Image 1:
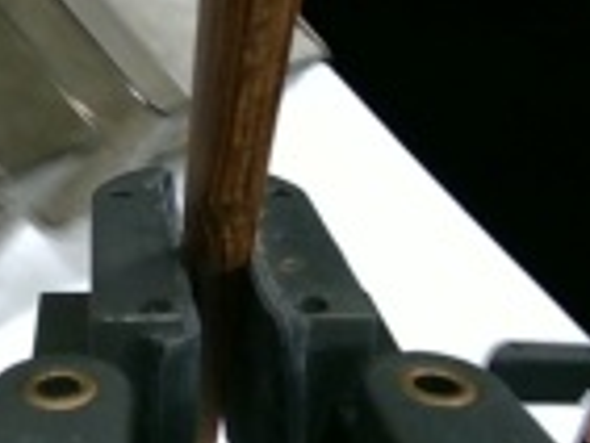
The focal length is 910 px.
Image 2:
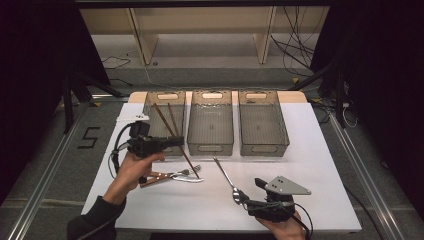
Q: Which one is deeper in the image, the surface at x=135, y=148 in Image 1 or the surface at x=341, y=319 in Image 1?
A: The farther one is the surface at x=135, y=148 in Image 1.
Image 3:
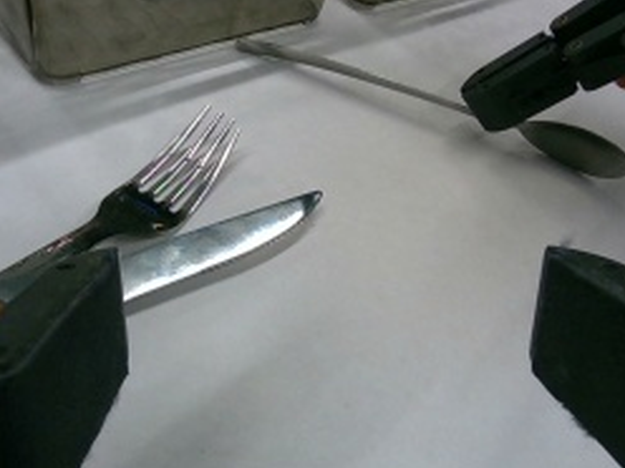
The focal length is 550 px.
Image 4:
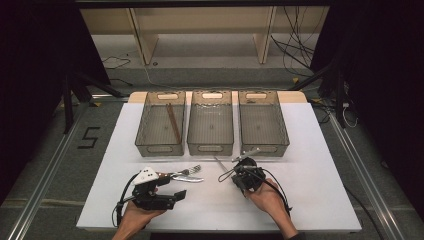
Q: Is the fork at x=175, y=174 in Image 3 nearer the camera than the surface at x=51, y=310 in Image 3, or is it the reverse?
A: The surface at x=51, y=310 in Image 3 is in front.
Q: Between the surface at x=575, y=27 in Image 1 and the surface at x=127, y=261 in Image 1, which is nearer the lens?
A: The surface at x=127, y=261 in Image 1, by the look of it.
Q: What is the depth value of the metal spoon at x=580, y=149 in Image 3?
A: Estimated at 26cm.
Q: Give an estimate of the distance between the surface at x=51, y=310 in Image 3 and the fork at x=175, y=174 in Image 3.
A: It comes to 12cm.
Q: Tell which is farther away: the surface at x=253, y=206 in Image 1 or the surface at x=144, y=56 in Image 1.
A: That would be the surface at x=144, y=56 in Image 1.
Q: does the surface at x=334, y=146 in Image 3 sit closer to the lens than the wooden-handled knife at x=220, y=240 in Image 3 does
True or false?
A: False.
